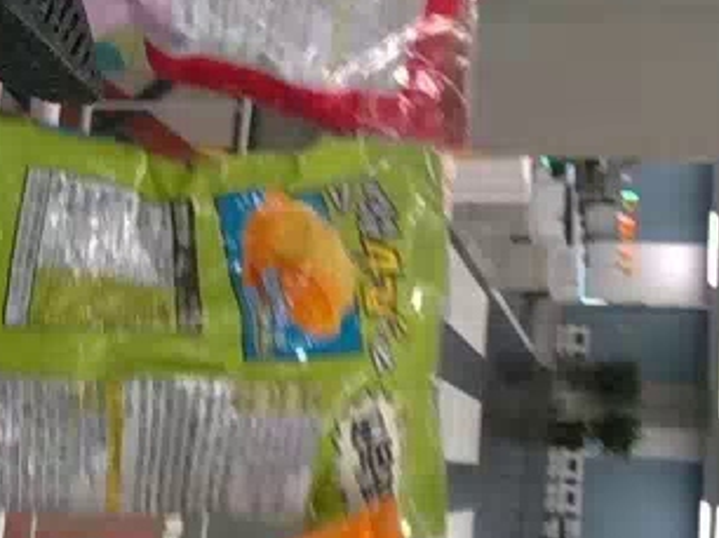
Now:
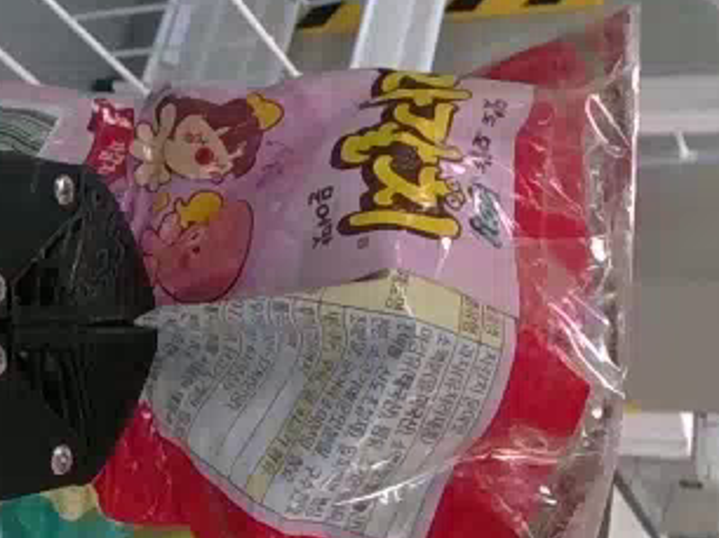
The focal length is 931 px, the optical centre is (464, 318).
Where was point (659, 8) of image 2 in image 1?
out of view
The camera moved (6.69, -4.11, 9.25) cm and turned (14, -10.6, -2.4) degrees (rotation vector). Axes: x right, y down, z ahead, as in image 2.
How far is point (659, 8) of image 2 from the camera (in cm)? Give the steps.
Match in image 1: out of view, so can't triangulate
Depth: about 184.1 cm
